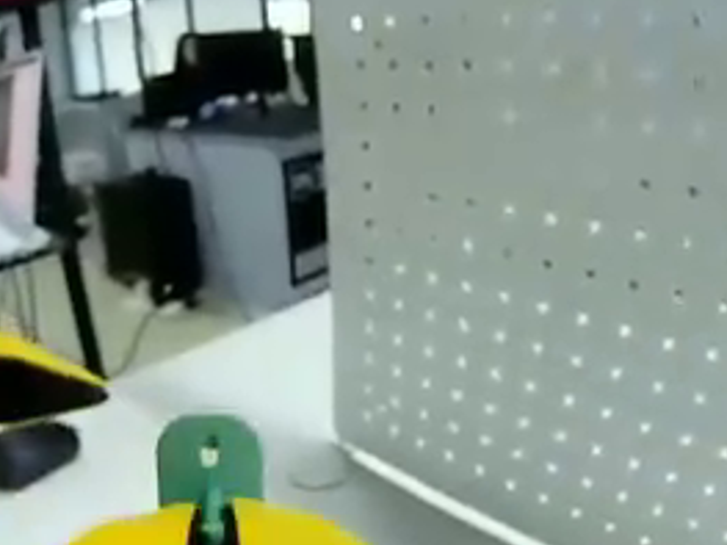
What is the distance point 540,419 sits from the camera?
344 mm

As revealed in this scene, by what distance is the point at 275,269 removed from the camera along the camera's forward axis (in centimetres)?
258.7

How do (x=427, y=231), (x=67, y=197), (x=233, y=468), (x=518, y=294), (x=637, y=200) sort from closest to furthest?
(x=233, y=468) → (x=637, y=200) → (x=518, y=294) → (x=427, y=231) → (x=67, y=197)

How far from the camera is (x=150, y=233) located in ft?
8.177

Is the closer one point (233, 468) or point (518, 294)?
point (233, 468)

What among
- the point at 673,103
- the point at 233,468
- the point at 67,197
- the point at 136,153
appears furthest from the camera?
the point at 136,153

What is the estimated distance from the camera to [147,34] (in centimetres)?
511.8

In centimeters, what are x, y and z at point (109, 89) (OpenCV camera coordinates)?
(-243.0, -179.5, 513.3)

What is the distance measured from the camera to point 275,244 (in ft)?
8.346

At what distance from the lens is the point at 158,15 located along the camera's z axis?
5020mm

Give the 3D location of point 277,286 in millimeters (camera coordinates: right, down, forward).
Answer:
(-382, 63, 2607)

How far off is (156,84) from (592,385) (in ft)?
9.529

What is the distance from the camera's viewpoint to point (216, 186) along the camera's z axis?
2.585 metres

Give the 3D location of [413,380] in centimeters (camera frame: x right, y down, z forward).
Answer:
(3.7, 7.5, 40.8)

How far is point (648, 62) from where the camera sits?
0.243 metres

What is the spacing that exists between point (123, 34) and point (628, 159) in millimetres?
5697

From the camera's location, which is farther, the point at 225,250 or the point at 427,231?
the point at 225,250

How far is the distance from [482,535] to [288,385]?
0.263 meters

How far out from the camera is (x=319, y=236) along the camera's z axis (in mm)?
2688

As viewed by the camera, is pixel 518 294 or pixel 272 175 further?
pixel 272 175

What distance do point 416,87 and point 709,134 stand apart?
0.172 metres

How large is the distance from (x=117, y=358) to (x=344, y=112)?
2078 mm

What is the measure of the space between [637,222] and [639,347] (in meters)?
0.066
